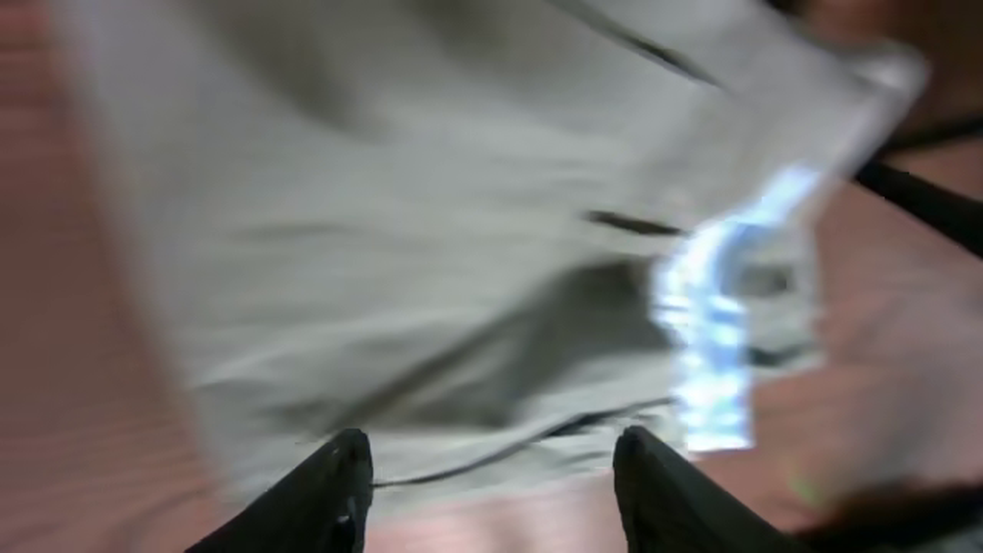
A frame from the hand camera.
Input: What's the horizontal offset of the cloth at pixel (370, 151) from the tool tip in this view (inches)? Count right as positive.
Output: -2.0
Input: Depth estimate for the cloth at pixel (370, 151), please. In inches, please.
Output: 8.1
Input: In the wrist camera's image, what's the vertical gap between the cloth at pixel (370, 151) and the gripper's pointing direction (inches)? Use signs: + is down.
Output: -1.1
